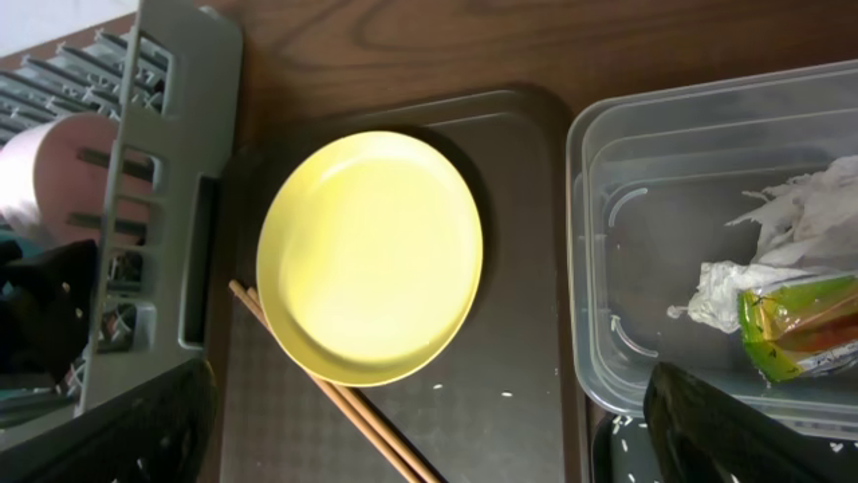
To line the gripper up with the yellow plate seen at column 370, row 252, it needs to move 43 millimeters to the left.
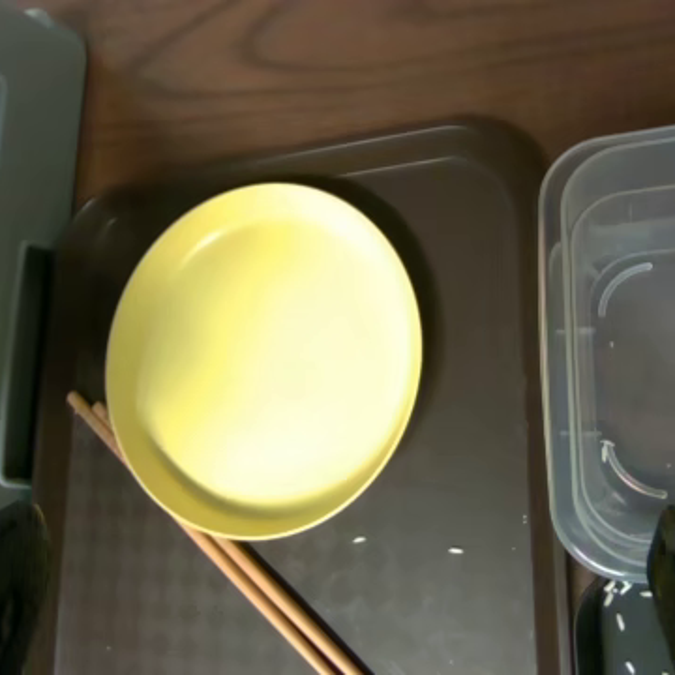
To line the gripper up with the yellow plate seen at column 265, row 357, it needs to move 43 millimeters to the left.
